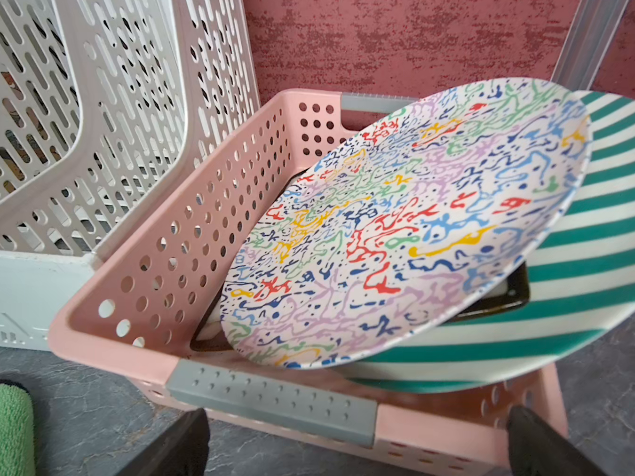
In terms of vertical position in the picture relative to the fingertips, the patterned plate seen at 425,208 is further up.
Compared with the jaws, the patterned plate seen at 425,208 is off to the right.
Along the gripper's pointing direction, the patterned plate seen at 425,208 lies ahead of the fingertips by 0.12 metres.
